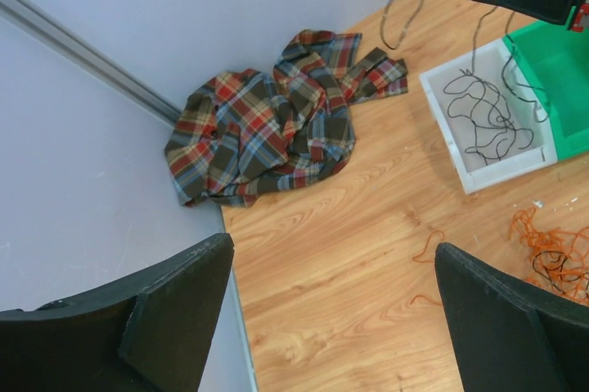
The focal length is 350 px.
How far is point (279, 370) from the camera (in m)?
0.534
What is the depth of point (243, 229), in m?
0.645
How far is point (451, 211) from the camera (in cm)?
51.0
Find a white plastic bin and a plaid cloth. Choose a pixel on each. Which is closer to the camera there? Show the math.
White plastic bin: at (480, 173), depth ≈ 46.8 cm
Plaid cloth: at (262, 140), depth ≈ 62.0 cm
Comparison: 46.8 < 62.0
Closer: white plastic bin
